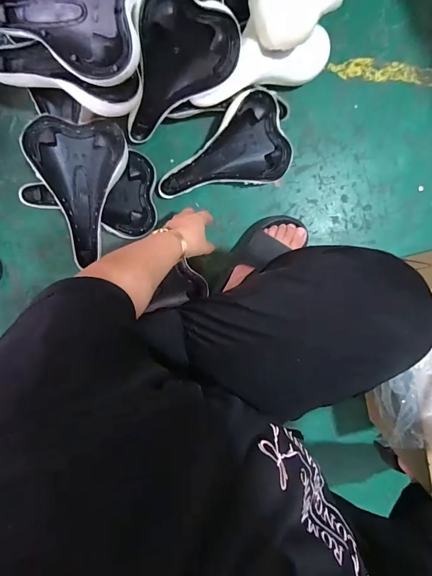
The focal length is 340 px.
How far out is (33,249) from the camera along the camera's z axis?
0.716m

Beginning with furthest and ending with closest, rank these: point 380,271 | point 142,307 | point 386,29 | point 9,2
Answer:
point 386,29, point 9,2, point 142,307, point 380,271

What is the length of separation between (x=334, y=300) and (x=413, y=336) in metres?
0.078

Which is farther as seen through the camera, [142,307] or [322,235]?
[322,235]

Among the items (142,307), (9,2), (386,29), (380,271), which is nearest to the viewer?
(380,271)

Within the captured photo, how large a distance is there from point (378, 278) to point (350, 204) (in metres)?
0.438

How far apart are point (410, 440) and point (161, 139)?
27.37 inches

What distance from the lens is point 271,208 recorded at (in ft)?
2.340

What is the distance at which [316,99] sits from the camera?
26.11 inches

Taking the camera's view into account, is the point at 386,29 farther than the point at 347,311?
Yes

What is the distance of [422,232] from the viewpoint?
0.719 meters

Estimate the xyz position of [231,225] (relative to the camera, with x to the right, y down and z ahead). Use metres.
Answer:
(0.032, -0.132, 0.715)

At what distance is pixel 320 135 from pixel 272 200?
15.7 cm

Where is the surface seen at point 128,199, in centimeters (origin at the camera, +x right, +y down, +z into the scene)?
(-17.4, -17.5, 66.8)

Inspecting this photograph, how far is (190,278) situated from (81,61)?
396 millimetres

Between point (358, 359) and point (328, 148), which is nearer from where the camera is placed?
point (358, 359)

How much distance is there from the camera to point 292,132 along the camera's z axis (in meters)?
0.679

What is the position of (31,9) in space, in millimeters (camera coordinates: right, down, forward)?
(-260, -392, 477)

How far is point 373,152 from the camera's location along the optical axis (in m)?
0.686

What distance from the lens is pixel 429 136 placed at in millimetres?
680

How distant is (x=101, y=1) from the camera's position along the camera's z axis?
431mm

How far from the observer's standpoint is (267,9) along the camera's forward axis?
1.692ft

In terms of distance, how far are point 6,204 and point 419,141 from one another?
2.779ft
